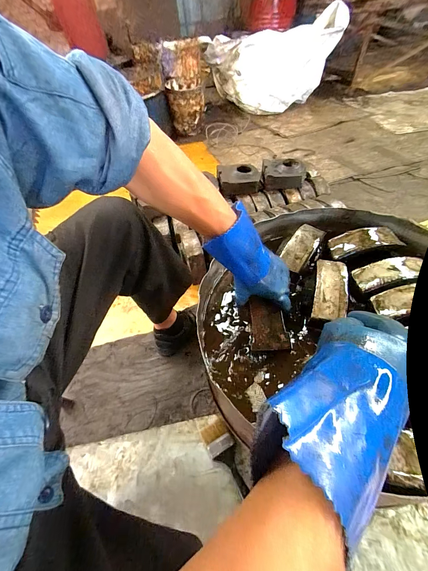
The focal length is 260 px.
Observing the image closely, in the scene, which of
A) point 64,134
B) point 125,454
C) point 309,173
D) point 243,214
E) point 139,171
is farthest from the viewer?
point 309,173

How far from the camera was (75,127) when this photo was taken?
0.771 feet

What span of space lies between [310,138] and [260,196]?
4.387ft

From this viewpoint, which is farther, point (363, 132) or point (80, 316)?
point (363, 132)

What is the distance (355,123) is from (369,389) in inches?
106.15

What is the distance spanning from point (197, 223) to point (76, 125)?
189 millimetres

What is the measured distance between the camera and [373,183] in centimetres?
154.3

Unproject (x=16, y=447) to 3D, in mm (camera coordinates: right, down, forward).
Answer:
(-142, 116, 184)

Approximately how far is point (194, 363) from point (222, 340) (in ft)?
1.194

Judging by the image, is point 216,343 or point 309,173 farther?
point 309,173

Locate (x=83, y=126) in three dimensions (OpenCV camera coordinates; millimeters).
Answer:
(-123, -149, 240)

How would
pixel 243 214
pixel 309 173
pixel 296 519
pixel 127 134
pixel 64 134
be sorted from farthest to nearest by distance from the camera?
1. pixel 309 173
2. pixel 243 214
3. pixel 127 134
4. pixel 64 134
5. pixel 296 519

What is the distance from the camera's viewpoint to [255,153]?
76.43 inches

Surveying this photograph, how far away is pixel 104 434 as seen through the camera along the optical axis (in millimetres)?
724

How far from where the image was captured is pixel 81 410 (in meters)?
0.784

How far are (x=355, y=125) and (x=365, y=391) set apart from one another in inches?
104.51

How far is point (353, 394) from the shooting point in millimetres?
172

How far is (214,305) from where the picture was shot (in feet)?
1.901

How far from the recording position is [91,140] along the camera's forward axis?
0.249 meters

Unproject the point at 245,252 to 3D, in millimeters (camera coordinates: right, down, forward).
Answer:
(53, -54, 424)

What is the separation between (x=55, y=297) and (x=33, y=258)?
0.046m

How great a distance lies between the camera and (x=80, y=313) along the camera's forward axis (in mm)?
499

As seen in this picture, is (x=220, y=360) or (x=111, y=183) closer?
(x=111, y=183)
